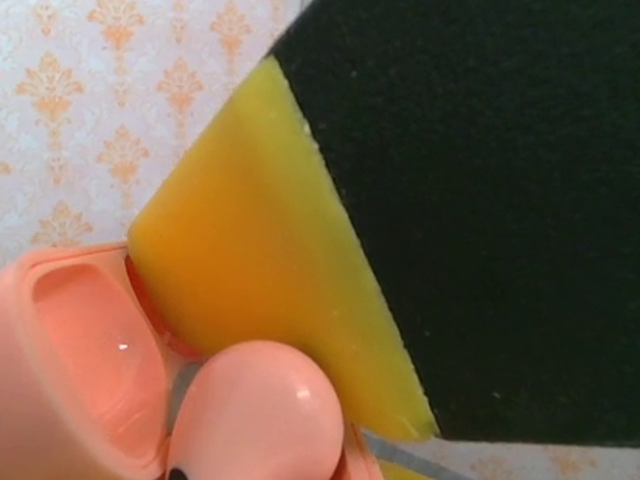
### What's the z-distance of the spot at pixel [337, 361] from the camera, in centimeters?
roughly 5.4 centimeters

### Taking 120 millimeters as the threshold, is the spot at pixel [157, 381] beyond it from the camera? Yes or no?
no

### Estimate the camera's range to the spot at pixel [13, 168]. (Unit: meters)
roughly 0.476 meters

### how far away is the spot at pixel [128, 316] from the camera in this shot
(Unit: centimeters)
roughly 6.2 centimeters

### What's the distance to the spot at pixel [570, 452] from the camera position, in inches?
roughly 26.3 inches

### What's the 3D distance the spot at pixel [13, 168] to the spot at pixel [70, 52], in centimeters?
roughly 11.0 centimeters

